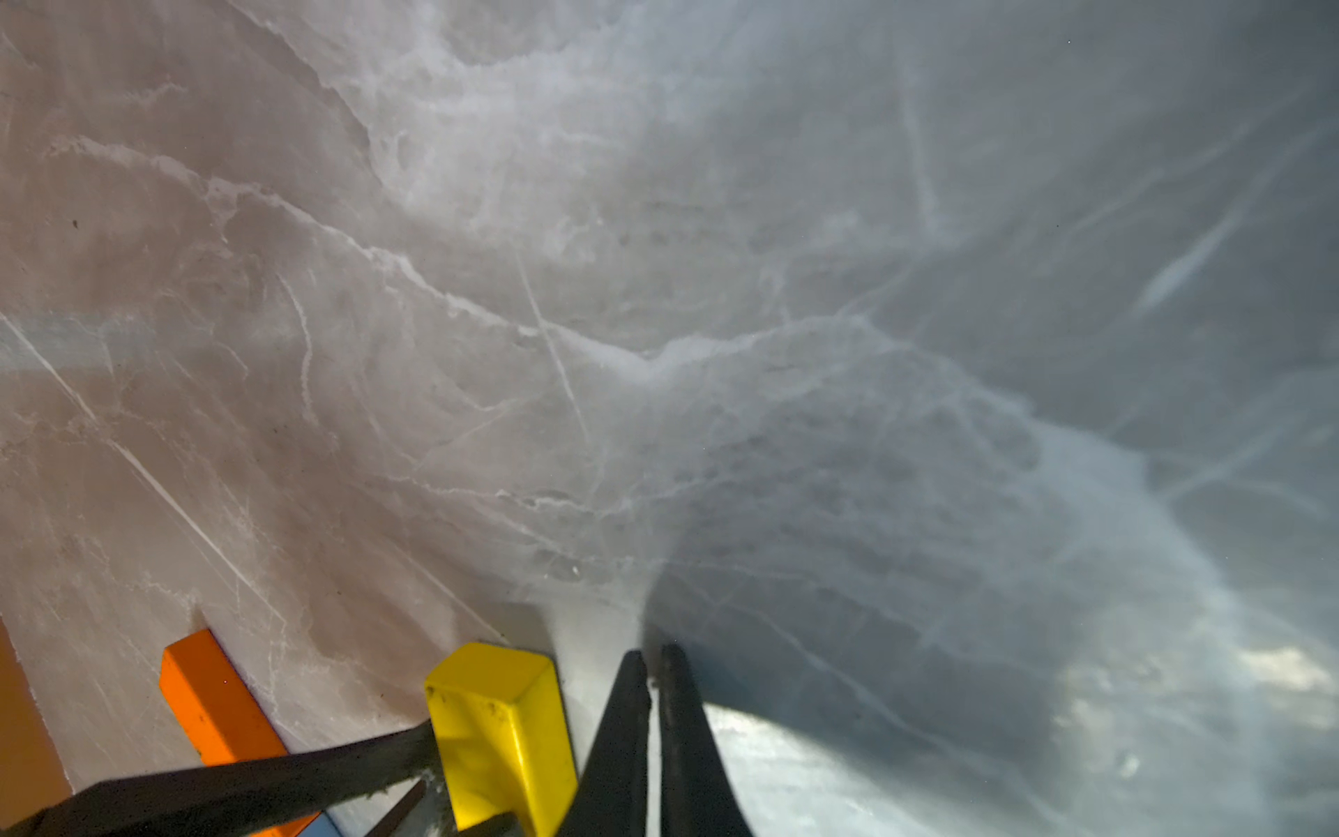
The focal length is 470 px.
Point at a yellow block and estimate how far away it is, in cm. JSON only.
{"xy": [495, 702], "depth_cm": 10.1}
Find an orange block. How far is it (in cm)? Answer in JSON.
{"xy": [211, 702], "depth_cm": 18.6}
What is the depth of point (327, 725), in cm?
17.0
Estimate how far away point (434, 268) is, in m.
0.106
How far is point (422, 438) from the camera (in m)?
0.119
